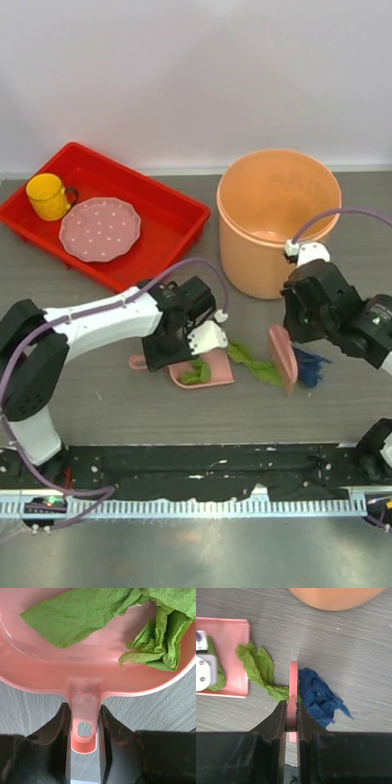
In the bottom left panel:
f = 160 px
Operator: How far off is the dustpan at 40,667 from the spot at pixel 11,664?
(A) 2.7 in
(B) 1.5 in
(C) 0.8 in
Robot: C
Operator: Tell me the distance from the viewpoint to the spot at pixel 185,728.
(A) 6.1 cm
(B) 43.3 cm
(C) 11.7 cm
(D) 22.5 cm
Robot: D
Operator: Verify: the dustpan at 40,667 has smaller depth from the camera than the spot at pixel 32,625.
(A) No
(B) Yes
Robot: A
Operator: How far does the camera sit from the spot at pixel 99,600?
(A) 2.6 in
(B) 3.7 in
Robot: B
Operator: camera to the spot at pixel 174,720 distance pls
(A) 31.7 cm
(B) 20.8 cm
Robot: B
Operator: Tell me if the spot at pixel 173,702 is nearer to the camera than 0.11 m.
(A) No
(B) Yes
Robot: A
